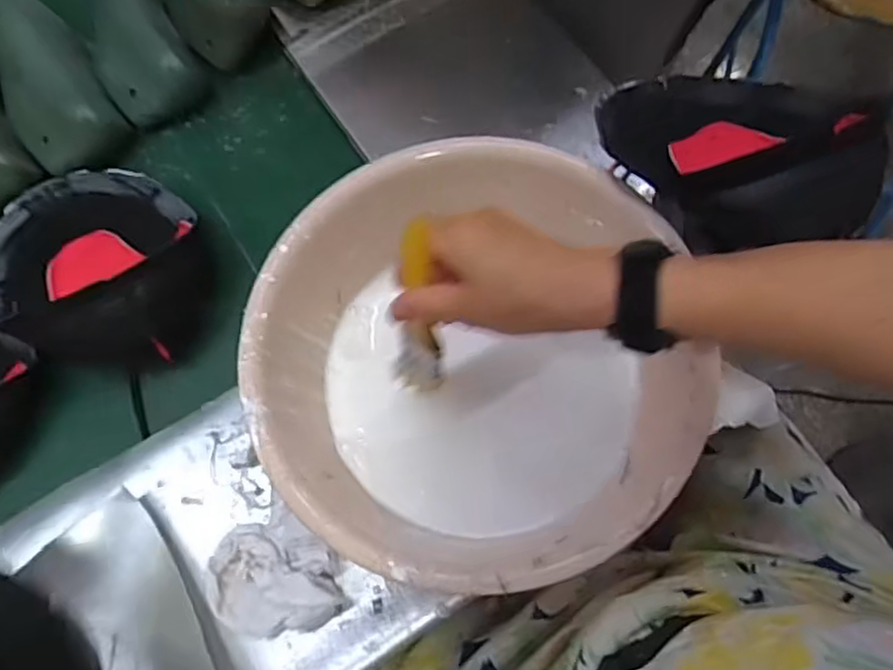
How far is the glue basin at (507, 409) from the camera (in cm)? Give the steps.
Edge pixels: (237, 363), (722, 363)
Actual size ≈ 36.2 cm
Size in pixels = 722 − 237 = 485 px
Focal length ≈ 650 px
Depth = focal length × actual size / size in pixels = 650 × 36.2 / 485 = 48.5 cm
